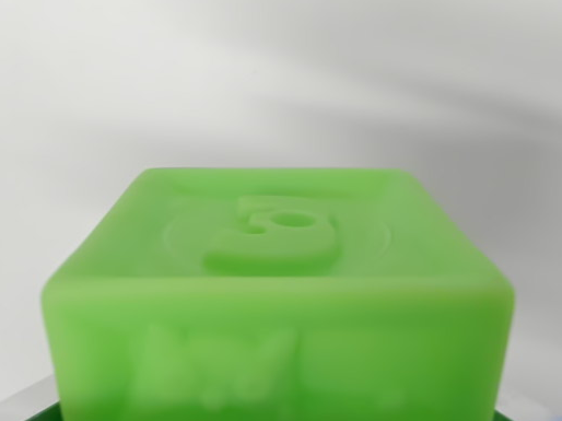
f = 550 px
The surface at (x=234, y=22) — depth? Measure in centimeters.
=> about 23.5 centimeters
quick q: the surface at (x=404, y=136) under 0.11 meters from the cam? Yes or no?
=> no
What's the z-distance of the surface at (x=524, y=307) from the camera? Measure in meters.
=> about 0.272 meters
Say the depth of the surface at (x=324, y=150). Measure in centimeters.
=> about 25.0 centimeters
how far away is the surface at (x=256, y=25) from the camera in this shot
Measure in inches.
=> about 9.3 inches
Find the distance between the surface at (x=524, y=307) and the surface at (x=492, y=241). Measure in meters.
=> about 0.039 meters
